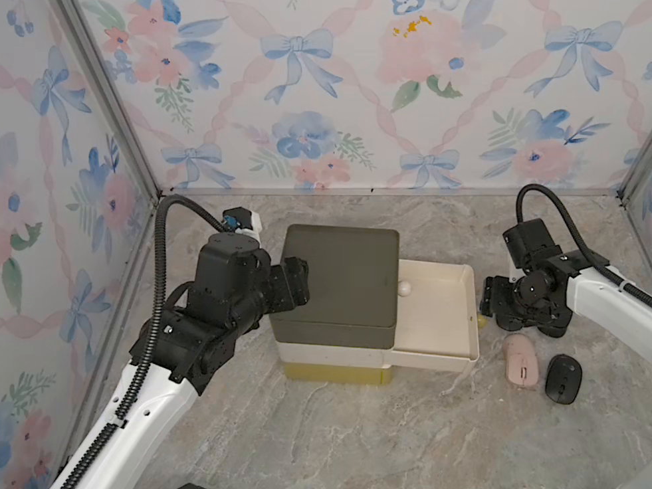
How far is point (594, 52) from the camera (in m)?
0.99
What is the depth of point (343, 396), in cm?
91.1
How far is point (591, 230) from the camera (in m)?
1.17
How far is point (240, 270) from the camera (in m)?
0.54
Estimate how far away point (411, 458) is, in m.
0.84
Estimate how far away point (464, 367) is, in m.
0.84
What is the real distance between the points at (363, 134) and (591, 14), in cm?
51.4
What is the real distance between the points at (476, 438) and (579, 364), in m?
0.25
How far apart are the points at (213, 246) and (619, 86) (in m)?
0.94
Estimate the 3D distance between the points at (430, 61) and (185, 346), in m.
0.77
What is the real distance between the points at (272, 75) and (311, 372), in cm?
60.7
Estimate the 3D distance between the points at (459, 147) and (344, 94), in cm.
30.3
